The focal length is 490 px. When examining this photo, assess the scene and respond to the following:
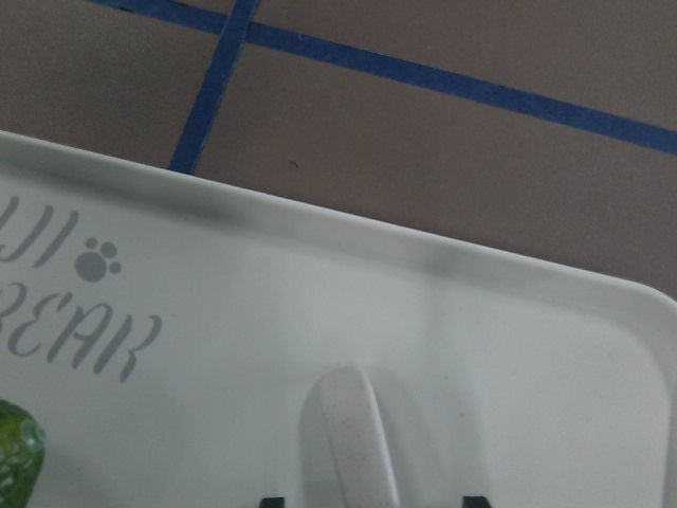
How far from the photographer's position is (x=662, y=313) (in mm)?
166

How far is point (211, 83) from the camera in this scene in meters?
0.199

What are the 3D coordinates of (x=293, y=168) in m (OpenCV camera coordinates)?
(-0.017, -0.034, 0.190)

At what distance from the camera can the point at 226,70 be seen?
20.0cm

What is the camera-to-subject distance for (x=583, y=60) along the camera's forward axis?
0.203 metres

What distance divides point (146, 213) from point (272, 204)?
0.158 ft

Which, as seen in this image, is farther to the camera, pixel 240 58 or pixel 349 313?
pixel 240 58

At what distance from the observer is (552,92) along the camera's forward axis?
19.9 cm

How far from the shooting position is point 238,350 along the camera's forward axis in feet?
0.564

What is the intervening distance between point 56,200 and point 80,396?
7.2cm

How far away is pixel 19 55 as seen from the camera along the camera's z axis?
7.91 inches

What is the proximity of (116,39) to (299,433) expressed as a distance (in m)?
0.173

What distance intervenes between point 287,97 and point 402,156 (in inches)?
2.05

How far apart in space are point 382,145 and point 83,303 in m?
0.125

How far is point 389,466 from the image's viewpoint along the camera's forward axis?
163mm

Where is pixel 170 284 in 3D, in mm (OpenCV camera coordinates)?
(-60, 10, 177)

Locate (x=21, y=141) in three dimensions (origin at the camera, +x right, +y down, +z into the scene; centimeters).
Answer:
(-11.3, -4.1, 17.4)

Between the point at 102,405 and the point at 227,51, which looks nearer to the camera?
the point at 102,405

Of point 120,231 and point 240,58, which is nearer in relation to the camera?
point 120,231

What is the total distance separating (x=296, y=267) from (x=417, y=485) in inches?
3.32

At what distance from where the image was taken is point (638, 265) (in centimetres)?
18.3
